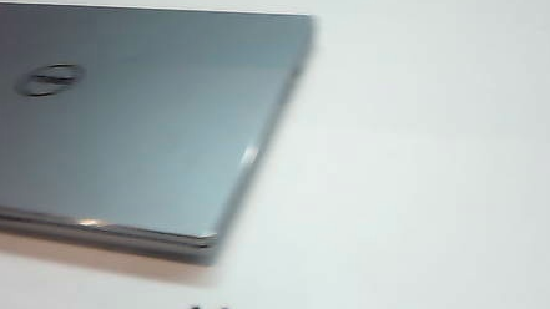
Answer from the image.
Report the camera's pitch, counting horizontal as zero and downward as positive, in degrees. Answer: 39
